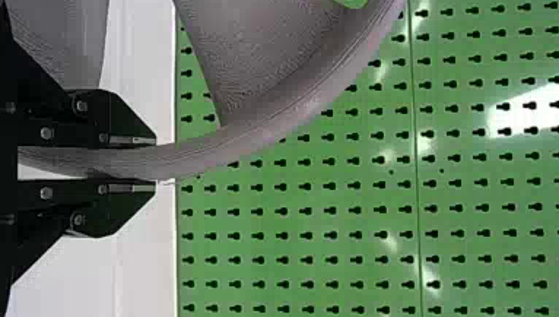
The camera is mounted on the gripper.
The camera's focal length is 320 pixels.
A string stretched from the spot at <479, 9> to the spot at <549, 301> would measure 0.573 metres.
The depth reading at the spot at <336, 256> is 0.628 metres.
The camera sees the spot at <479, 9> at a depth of 0.626 metres.
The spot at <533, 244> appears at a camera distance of 0.576 metres.
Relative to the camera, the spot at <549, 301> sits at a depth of 0.566 metres.
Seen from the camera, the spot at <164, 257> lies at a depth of 0.605 metres.
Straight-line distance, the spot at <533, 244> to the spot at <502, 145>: 0.193 metres.
